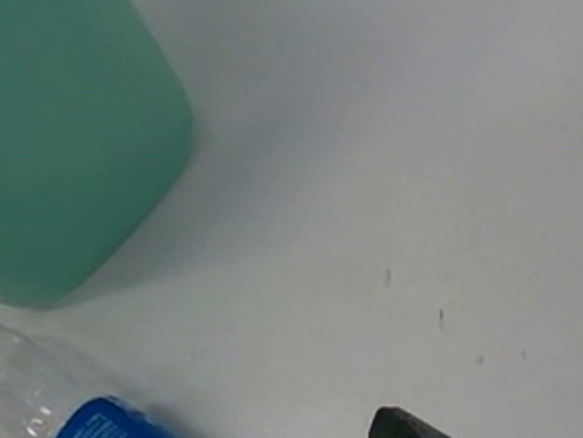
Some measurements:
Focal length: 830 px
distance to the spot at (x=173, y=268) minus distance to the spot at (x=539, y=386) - 0.08 m.
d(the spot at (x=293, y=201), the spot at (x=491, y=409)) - 0.16 m.
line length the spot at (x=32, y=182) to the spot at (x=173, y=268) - 0.11 m.
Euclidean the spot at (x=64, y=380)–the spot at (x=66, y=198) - 0.10 m.
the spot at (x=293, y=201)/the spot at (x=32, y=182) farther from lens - The spot at (x=293, y=201).
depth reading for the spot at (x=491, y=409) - 0.41 m.
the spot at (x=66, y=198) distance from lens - 0.43 m.
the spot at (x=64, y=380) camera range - 0.44 m.
